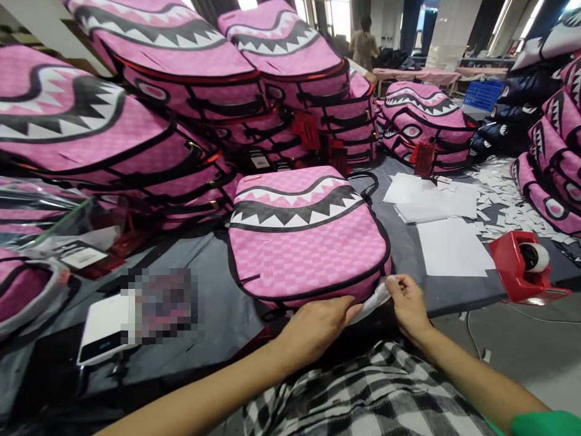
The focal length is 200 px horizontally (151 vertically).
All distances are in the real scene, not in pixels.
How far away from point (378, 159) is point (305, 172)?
1.665ft

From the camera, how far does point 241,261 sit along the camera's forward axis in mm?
428

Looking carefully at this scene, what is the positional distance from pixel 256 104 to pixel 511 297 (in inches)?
38.36

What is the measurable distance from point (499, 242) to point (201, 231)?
83.9 centimetres

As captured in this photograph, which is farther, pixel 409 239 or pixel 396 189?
pixel 396 189

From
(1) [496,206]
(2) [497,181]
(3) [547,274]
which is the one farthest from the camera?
(2) [497,181]

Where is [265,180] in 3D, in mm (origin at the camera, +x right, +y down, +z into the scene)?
(-54, -130, 578)

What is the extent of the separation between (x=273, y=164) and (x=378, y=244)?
0.68 m

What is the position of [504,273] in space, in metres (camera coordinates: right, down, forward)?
(0.489, 0.178, 0.317)

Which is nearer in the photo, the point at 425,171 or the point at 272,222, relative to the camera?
the point at 272,222

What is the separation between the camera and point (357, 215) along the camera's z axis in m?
0.42

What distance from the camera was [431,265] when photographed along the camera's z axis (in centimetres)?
40.0

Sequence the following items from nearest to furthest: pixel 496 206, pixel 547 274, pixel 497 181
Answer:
pixel 547 274, pixel 496 206, pixel 497 181

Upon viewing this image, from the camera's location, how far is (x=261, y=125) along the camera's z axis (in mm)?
779

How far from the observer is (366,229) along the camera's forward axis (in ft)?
1.31

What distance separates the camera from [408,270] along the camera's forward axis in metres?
0.41

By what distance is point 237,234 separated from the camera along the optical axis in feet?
1.53

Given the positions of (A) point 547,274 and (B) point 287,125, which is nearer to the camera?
(A) point 547,274

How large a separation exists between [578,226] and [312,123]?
0.97 meters

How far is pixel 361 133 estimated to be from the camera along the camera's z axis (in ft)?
2.56

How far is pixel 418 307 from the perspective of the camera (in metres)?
0.27

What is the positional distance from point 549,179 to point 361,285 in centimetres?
76.5

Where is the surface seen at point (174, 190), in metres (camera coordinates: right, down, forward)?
(-0.280, -0.097, 0.688)
